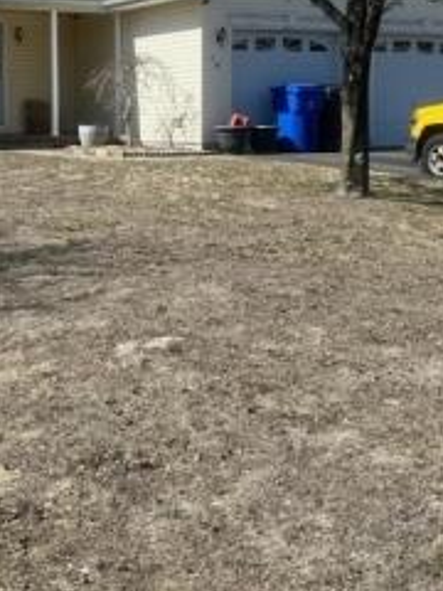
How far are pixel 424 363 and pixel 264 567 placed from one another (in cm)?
243

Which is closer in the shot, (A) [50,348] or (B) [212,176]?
(A) [50,348]

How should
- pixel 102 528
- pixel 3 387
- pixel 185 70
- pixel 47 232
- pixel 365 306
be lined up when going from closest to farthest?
1. pixel 102 528
2. pixel 3 387
3. pixel 365 306
4. pixel 47 232
5. pixel 185 70

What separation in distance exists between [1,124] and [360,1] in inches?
457

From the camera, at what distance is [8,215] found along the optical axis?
10943 millimetres

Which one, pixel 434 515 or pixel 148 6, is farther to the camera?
pixel 148 6

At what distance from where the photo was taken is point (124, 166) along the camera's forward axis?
15.6m

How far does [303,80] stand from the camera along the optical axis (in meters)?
20.7

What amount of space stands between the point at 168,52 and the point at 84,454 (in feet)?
52.9

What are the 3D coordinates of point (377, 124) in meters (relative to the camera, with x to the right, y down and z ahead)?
(2.82, -3.11, 21.53)

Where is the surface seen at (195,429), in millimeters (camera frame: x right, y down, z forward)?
(-118, 585, 5279)

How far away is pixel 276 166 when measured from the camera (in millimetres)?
16118

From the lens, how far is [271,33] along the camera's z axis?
2024 centimetres

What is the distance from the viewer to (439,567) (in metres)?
4.12

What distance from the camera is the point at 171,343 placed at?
646 cm

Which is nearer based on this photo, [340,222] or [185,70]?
[340,222]

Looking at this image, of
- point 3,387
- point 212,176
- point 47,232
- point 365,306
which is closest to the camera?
point 3,387

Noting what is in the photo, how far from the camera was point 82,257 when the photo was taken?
884 centimetres

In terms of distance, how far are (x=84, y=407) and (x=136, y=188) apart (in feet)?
25.5

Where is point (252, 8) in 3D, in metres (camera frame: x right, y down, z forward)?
(0.53, -4.85, 19.80)

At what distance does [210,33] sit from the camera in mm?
19433

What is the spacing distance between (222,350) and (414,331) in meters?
1.24

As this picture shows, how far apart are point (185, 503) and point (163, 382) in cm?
134
